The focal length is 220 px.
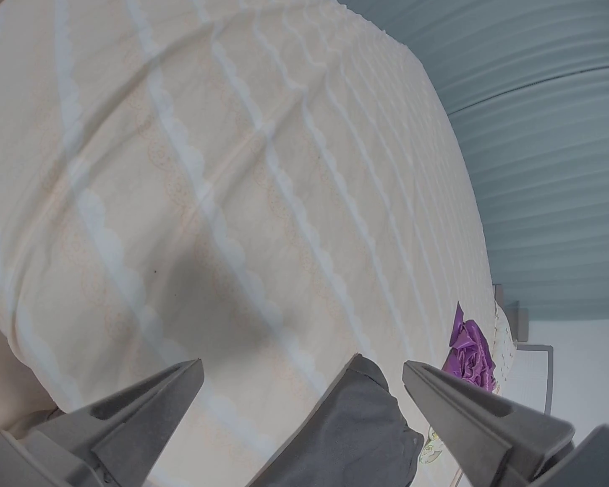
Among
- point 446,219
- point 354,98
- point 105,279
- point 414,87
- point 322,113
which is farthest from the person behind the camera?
point 414,87

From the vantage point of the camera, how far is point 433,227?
1.407ft

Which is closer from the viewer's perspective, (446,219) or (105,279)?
(105,279)

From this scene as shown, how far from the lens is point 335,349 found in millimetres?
206

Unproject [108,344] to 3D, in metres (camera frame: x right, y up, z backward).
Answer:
(-0.118, -0.058, -0.093)

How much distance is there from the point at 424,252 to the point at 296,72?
14.00 inches

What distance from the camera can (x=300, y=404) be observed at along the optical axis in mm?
170

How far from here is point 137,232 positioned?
0.382 feet

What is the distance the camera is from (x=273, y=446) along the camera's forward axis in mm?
145

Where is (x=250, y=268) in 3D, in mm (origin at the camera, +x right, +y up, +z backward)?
(-41, -19, -164)

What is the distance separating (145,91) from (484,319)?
125.9cm

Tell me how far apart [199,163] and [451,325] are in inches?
23.94

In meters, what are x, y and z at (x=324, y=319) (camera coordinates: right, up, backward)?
(0.019, -0.074, -0.203)

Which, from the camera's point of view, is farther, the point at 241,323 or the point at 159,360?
the point at 241,323

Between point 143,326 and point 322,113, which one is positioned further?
point 322,113

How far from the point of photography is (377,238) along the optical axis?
27.9 cm

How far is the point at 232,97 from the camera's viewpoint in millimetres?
172

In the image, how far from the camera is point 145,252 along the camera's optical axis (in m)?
0.118

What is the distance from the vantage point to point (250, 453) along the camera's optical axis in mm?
131

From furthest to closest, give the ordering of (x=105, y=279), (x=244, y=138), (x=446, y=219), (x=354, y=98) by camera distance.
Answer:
(x=446, y=219) > (x=354, y=98) > (x=244, y=138) > (x=105, y=279)

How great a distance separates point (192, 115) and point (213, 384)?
0.204 metres

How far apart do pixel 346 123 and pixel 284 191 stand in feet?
0.521

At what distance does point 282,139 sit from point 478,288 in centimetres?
94.9
